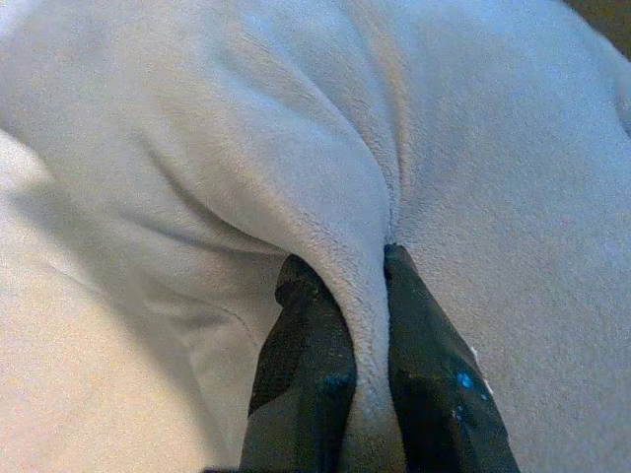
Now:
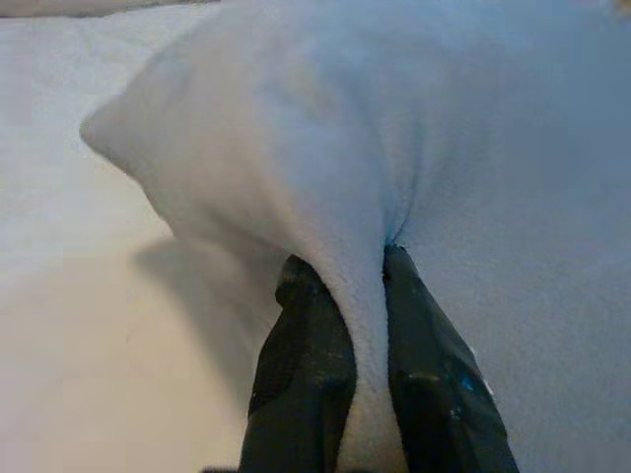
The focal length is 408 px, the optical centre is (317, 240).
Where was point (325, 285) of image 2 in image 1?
moved
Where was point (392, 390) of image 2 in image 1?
on the gripper
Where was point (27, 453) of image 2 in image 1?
out of view
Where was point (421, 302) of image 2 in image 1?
on the gripper
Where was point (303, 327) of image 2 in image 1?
on the gripper
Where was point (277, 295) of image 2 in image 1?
on the gripper
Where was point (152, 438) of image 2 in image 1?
out of view
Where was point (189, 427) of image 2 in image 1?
out of view
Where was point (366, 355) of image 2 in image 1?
moved
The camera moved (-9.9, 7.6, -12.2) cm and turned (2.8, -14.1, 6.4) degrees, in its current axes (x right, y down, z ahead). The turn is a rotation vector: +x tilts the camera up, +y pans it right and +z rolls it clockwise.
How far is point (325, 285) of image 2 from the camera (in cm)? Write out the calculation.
Same point in image 1: it moved, so can't triangulate
Depth by eye: about 6.8 cm
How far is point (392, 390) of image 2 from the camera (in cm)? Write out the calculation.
Same point in image 1: it moves with the camera, so can't triangulate
Depth by eye: about 6.1 cm
